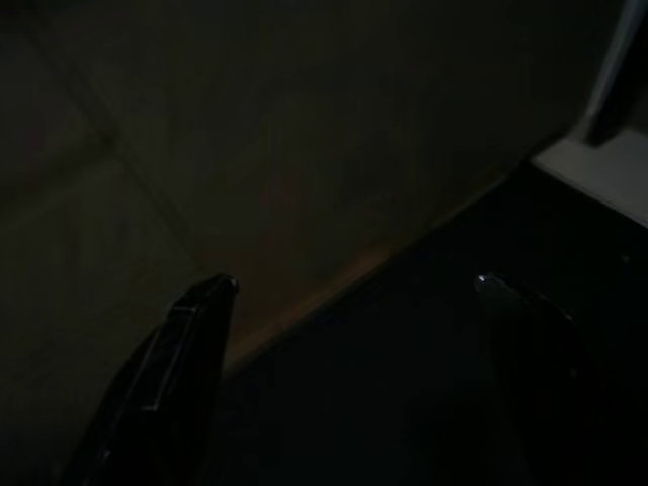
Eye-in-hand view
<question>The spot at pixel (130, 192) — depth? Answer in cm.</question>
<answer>Looks like 53.7 centimeters.</answer>
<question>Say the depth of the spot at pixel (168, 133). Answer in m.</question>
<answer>The camera is 0.513 meters from the spot at pixel (168, 133).</answer>
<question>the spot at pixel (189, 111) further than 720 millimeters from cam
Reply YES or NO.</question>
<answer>NO</answer>
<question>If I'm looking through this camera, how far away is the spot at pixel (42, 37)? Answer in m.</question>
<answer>Roughly 0.387 meters.</answer>
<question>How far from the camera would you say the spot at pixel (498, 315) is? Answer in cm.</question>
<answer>The camera is 10.2 centimeters from the spot at pixel (498, 315).</answer>
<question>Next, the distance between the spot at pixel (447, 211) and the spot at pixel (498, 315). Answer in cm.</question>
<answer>Estimated: 94.9 centimeters.</answer>
